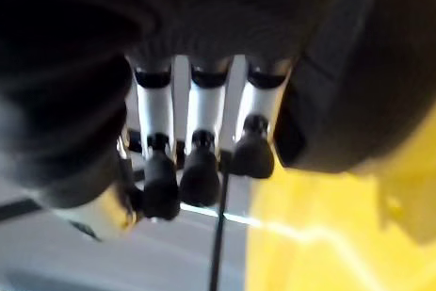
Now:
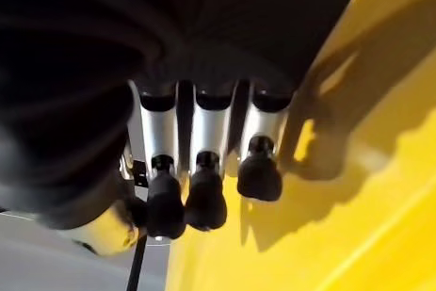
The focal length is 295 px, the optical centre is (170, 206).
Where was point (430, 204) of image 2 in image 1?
out of view
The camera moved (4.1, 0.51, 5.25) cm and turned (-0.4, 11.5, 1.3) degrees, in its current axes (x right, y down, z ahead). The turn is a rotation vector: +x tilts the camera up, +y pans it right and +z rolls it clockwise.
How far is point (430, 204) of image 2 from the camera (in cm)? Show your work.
In image 1: out of view, so can't triangulate
Depth by eye ≈ 6.8 cm
